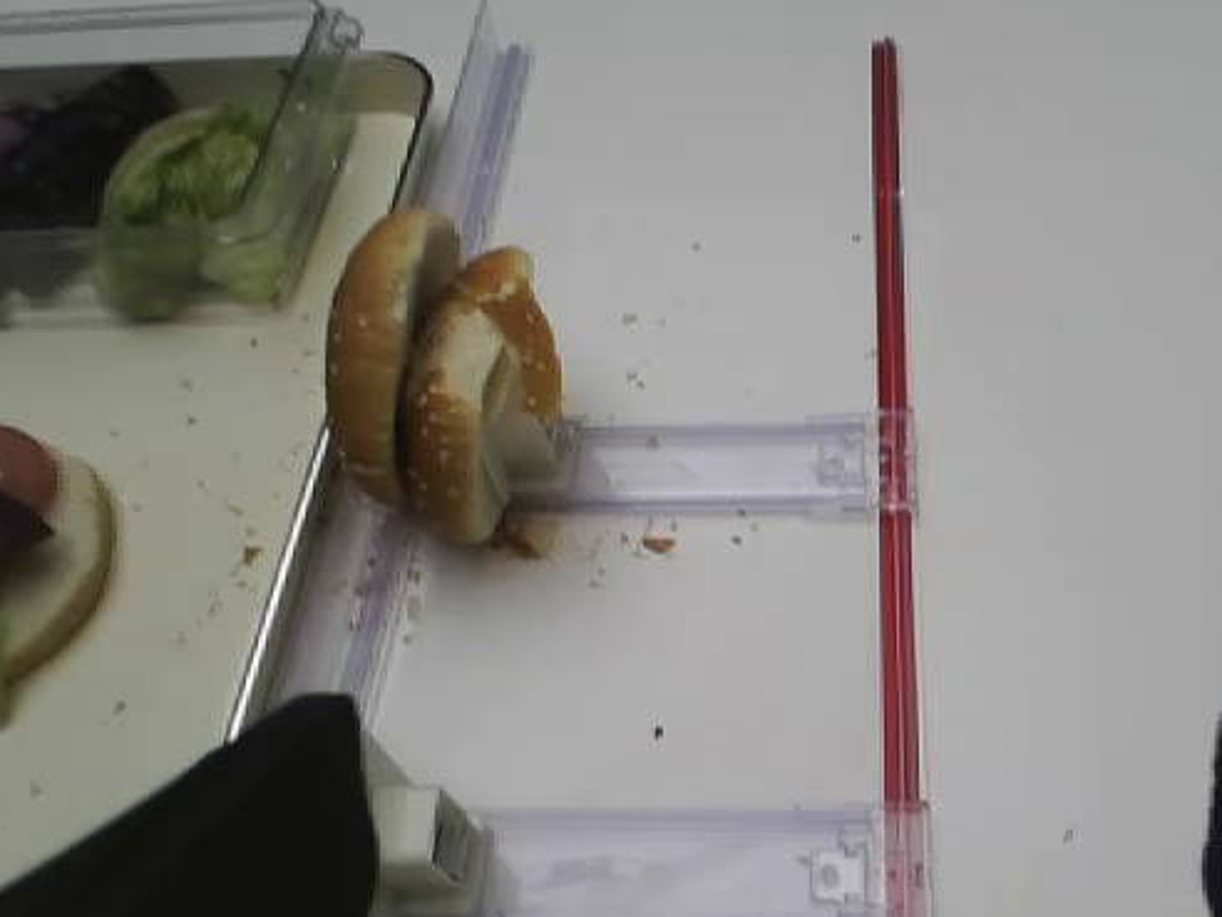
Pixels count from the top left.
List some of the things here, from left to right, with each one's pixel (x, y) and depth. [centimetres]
- green lettuce: [192, 170]; 47.8 cm
- sesame burger bun: [398, 274]; 34.6 cm
- clear plastic strip: [465, 182]; 49.9 cm
- sesame burger bun: [483, 393]; 34.0 cm
- bread slice: [500, 282]; 35.6 cm
- clear plastic strip: [818, 463]; 40.9 cm

